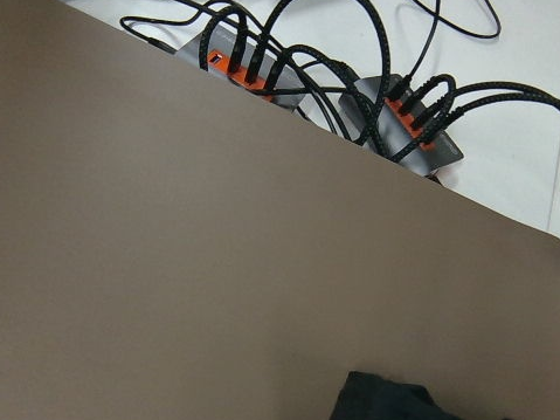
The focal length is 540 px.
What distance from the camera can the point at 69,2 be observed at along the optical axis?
44.1cm

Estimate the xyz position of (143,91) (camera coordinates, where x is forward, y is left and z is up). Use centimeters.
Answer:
(32.9, 8.1, 7.0)

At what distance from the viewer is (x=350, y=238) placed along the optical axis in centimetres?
31.7

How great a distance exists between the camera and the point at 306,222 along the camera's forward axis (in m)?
0.315

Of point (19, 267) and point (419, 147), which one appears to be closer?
point (19, 267)

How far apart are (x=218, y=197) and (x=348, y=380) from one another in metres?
0.123

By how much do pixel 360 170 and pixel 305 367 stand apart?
130mm

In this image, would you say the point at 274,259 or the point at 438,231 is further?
the point at 438,231

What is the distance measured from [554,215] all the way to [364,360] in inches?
10.80

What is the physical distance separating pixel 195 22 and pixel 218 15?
0.114 meters

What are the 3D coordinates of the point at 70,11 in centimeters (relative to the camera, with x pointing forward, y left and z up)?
(34.3, 12.9, 12.2)

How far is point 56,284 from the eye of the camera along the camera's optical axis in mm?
265

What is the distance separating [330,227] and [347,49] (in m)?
0.233

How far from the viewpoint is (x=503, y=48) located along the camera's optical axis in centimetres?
54.5

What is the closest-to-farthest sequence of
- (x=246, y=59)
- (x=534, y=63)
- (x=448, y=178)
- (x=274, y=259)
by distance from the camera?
(x=274, y=259) → (x=246, y=59) → (x=448, y=178) → (x=534, y=63)

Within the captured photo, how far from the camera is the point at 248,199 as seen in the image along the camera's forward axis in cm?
31.3

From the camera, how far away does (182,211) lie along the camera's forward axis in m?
0.299

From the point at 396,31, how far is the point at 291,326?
1.130 feet

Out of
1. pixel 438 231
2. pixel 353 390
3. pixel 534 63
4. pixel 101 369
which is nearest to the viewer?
pixel 101 369

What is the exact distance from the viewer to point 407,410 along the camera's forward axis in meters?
0.270

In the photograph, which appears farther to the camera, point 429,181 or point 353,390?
point 429,181

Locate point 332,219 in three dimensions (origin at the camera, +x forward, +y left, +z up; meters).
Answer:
(0.320, -0.031, -0.006)

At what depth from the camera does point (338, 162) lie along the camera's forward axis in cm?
34.0
